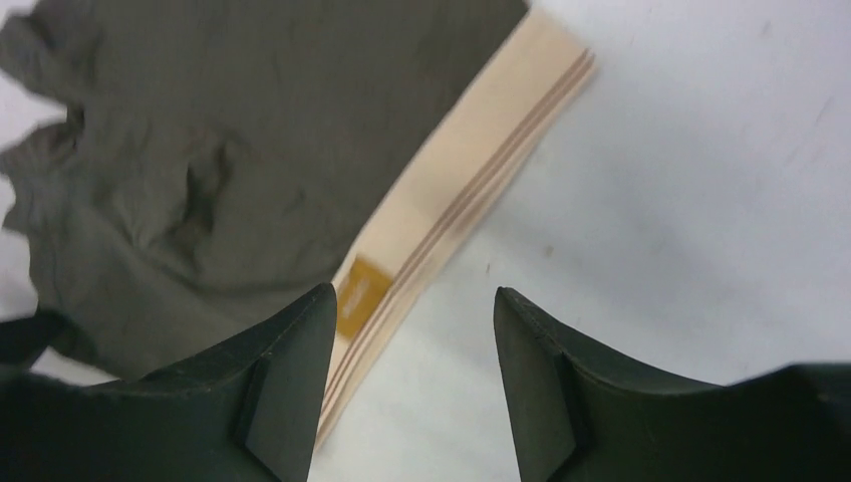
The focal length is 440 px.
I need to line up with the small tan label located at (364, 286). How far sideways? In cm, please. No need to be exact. Left 3 centimetres.
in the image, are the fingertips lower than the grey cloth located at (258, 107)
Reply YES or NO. YES.
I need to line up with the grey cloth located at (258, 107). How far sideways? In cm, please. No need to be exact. Left 8 centimetres.
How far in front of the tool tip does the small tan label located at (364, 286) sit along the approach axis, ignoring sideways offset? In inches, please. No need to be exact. Approx. 2 inches.
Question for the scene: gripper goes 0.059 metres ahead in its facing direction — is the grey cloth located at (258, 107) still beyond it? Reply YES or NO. YES.
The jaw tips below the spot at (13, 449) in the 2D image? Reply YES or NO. NO.
